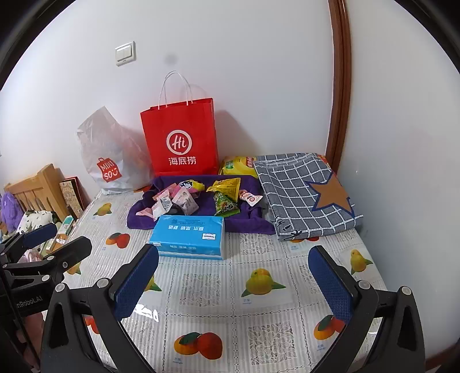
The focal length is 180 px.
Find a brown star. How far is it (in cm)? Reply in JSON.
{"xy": [331, 193], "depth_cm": 47.9}
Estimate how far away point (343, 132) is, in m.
0.566
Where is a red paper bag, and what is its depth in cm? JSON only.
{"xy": [179, 131], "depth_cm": 49.6}
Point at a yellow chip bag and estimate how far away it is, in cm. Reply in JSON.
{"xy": [232, 165], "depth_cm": 60.5}
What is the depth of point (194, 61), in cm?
46.6
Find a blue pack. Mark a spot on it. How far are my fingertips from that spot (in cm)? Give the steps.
Where the fingertips would meet: pixel (235, 244), depth ~ 12.9 cm
Blue pack: pixel (178, 236), depth ~ 34.5 cm
Forward = object depth - fingertip depth = 34.5 - 12.9 = 21.6 cm
Right of the fingertips ~ -11.5 cm
Down from the fingertips ~ 4.8 cm
Total distance = sqrt(forward**2 + right**2 + down**2) = sqrt(21.6**2 + (-11.5)**2 + 4.8**2) = 24.9 cm
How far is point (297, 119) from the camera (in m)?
0.603
